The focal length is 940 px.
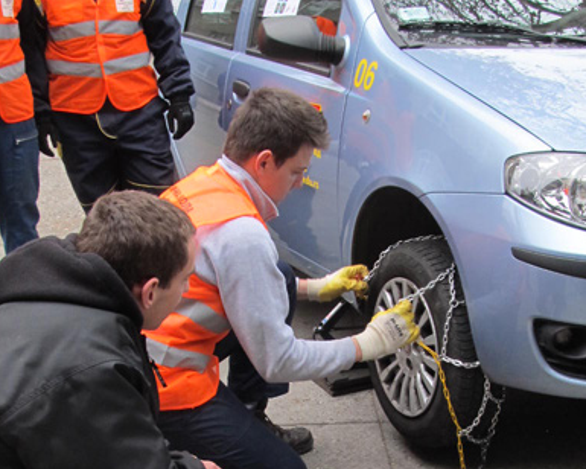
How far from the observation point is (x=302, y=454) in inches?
121

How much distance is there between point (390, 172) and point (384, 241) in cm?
39

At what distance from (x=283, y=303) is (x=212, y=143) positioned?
195 centimetres

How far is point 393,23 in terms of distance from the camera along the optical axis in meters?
3.14

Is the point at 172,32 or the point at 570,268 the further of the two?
the point at 172,32

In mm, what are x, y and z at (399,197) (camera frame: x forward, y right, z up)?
(3005, 341, 120)

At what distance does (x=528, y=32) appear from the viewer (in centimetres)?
321

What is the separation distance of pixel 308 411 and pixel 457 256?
3.44 ft

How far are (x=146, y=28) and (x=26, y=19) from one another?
1.73ft

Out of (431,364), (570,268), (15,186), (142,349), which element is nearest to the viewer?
(142,349)

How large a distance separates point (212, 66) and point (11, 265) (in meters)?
2.67

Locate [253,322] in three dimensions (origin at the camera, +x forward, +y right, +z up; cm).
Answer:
(250, -11, -23)

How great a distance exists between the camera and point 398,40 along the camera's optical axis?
3059 millimetres

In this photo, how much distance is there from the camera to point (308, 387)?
3591mm

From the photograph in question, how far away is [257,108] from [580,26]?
52.3 inches

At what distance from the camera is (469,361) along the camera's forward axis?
2658 millimetres

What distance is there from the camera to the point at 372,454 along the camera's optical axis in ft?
9.97

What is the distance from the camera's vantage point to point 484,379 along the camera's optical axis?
8.84 feet

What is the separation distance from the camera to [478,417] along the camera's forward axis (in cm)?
272

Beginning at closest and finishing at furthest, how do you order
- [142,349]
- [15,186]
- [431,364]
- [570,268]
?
1. [142,349]
2. [570,268]
3. [431,364]
4. [15,186]

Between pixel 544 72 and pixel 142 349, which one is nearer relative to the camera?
pixel 142 349

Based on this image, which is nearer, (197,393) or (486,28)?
(197,393)

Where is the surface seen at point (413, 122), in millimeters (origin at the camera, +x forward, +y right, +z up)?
(2815, 362, 337)
